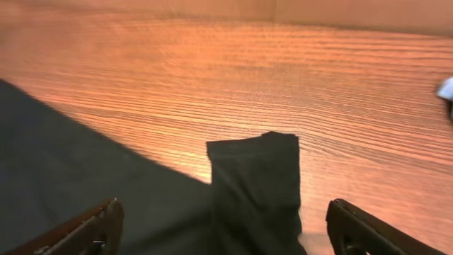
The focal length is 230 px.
Left of the end effector or right of it, where's the black cloth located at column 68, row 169? Answer in JSON.
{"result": "left"}
Is the black cloth beyond where the jaws end up after a 10 cm advance along their pointing direction? Answer in JSON.
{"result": true}
